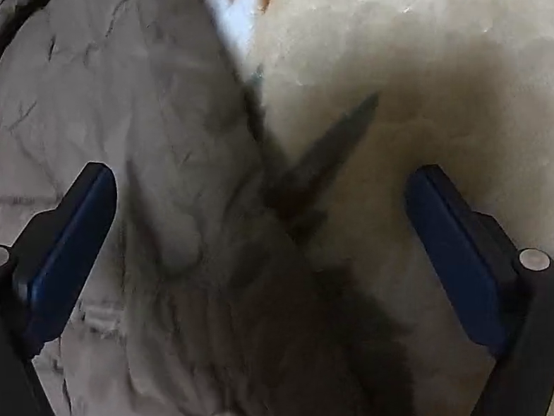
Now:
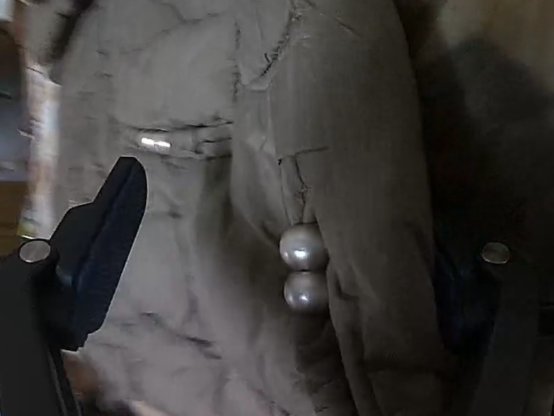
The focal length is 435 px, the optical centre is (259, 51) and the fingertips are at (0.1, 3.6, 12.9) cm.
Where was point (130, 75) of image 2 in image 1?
[2, 221]
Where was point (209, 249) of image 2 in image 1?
[104, 405]
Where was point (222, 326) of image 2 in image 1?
out of view
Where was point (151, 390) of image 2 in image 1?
out of view
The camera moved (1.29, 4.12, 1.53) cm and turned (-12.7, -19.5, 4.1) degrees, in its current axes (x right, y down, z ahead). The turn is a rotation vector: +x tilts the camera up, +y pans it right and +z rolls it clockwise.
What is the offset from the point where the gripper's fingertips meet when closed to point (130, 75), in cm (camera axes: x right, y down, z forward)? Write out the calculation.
In image 1: (2, 221)
Lens distortion: too large to triangulate
Estimated depth ≈ 22.9 cm
Right of the camera ≈ -7.0 cm
Down from the camera ≈ 1.3 cm
From the fingertips = (right, down, depth) − fingertips = (-7.0, 1.3, 22.9) − (0.1, 3.6, 12.9) = (-7.1, -2.3, 10.0) cm
Between the fingers? no
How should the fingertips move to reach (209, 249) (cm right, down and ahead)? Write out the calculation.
In image 1: (104, 405)
Lens distortion: too large to triangulate
Estimated depth ≈ 12.6 cm
Right of the camera ≈ -1.6 cm
Down from the camera ≈ 6.2 cm
From the fingertips = (right, down, depth) − fingertips = (-1.6, 6.2, 12.6) − (0.1, 3.6, 12.9) = (-1.7, 2.6, -0.3) cm
Between the fingers? no
